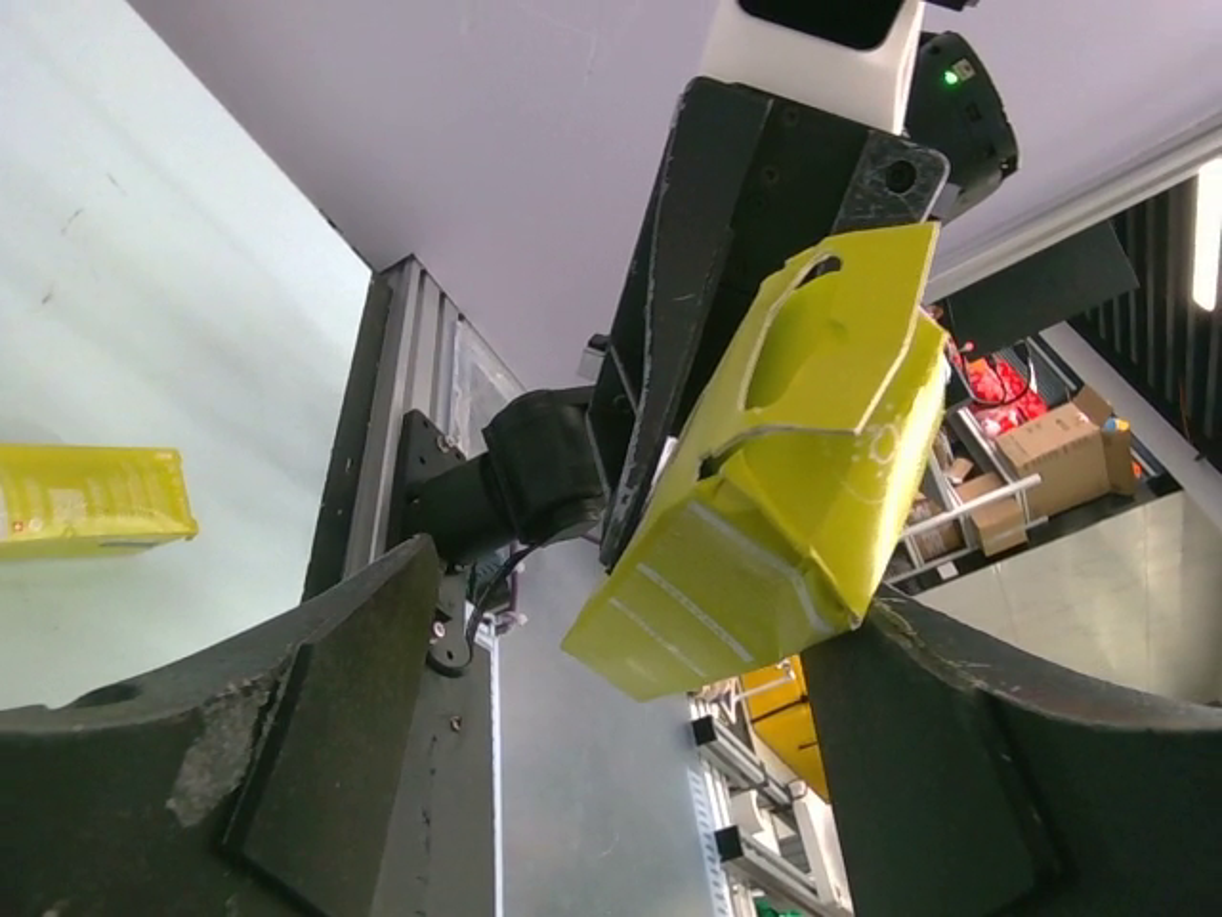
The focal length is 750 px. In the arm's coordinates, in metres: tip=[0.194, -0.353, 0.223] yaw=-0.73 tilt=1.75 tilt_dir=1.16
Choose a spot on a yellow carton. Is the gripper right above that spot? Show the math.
Yellow carton: at (73, 501)
Spot straight below the gripper: left of the picture
Gap right in the picture ~ -0.054 m (as if seen from straight overhead; perspective puts the point's pixel right of the landing spot)
Gap up in the picture ~ 0.091 m
Picture right, in the arm's axes = (cos(yaw), sin(yaw)) = (cos(-0.73), sin(-0.73)) = (0.745, -0.667)
Picture up, in the arm's axes = (-sin(yaw), cos(yaw)) = (0.667, 0.745)
Move = gap right * picture right + gap up * picture up = -0.054 * (0.745, -0.667) + 0.091 * (0.667, 0.745) = (0.020, 0.104) m
Goal = tip + move = (0.194, -0.353) + (0.020, 0.104) = (0.214, -0.249) m
Distance to move = sqrt(0.020**2 + 0.104**2) = 0.106 m
Lined up (within 0.02 m)? 0.106 >= 0.02, so no
